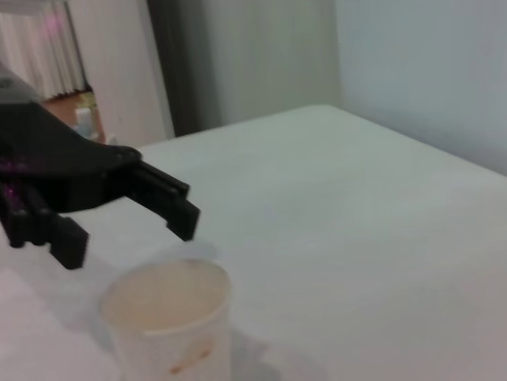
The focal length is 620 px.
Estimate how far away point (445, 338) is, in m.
0.421
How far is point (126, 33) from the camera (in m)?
2.025
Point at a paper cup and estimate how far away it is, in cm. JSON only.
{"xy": [166, 311], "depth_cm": 37.9}
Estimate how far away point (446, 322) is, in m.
0.437
